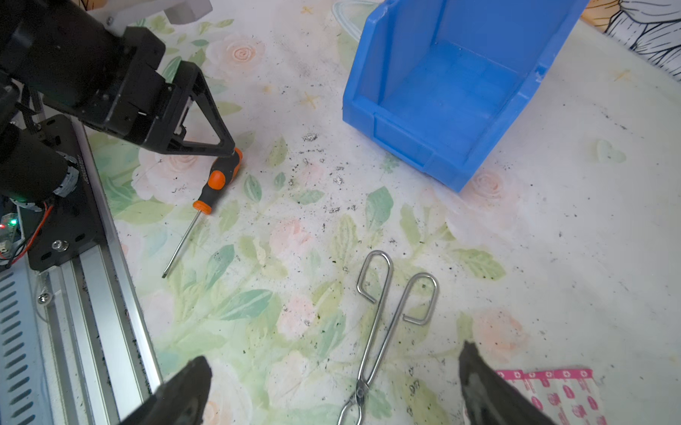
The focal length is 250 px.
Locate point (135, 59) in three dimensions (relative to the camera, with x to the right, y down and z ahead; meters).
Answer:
(-0.139, -0.096, 0.172)

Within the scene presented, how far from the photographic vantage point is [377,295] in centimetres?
24.8

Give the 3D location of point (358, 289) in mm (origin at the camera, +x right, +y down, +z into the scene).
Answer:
(17, 71, 246)

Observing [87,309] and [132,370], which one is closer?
[132,370]

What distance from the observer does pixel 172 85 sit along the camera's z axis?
0.187 metres

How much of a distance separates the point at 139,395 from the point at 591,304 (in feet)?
1.398

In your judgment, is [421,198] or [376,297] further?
[421,198]

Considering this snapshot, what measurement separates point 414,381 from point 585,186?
11.03 inches

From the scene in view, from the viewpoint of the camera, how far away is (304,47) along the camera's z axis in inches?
15.41

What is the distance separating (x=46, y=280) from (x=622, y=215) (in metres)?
0.612

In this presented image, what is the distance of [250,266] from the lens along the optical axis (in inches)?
10.26

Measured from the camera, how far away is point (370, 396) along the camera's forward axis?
8.47 inches

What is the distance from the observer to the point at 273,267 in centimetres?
26.0

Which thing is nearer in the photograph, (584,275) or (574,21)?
(574,21)

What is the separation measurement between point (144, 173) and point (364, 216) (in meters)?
0.272

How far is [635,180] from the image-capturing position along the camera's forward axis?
297mm

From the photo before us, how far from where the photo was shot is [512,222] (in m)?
0.278

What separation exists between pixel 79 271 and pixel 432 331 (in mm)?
370

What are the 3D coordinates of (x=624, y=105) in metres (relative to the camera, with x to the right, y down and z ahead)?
(0.363, -0.128, 0.339)

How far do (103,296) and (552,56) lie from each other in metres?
0.460

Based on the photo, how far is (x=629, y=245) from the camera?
26.7 cm
